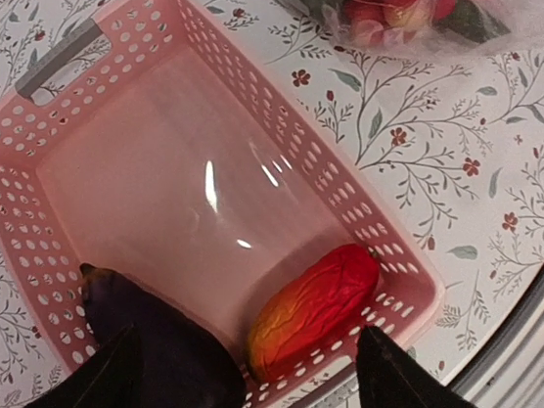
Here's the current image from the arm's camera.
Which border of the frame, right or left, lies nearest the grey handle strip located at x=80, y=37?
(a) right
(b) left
b
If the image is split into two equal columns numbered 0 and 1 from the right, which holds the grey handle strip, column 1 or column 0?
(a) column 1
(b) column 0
a
